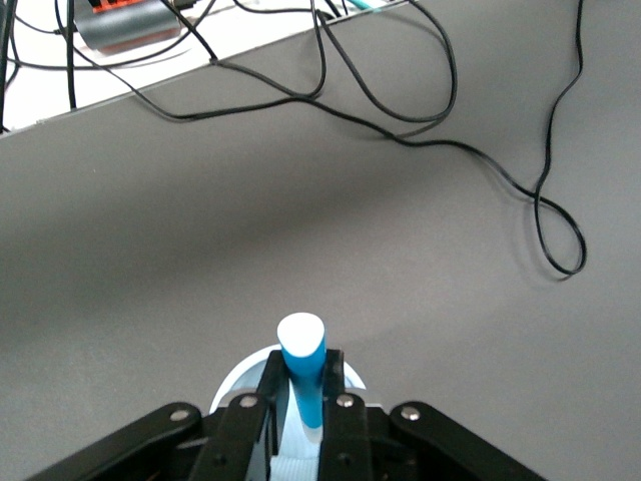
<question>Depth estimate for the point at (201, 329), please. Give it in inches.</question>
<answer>Looks like 12.2 inches.</answer>
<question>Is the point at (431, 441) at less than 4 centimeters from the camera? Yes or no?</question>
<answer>No</answer>
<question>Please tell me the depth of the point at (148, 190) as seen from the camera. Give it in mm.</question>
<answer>Close to 341 millimeters.</answer>
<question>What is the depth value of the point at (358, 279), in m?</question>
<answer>Maybe 0.322 meters.</answer>
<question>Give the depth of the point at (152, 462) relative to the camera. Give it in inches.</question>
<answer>It's about 3.9 inches away.</answer>
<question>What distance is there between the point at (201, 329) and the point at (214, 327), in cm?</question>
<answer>Estimated: 1.0 centimeters.</answer>
